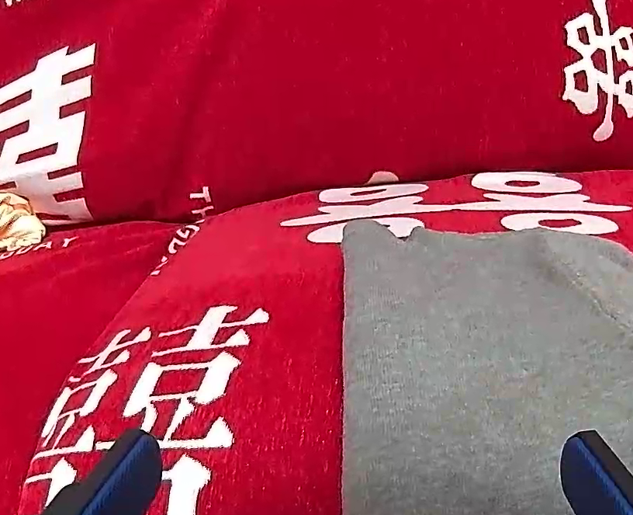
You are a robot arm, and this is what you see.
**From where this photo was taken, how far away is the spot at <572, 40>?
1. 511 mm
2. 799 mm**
1.

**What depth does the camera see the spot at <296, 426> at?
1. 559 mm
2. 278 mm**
2.

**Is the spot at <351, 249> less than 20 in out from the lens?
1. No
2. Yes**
2.

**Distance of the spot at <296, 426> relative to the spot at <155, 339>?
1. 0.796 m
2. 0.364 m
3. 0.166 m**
3.

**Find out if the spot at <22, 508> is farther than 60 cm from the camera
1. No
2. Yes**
1.

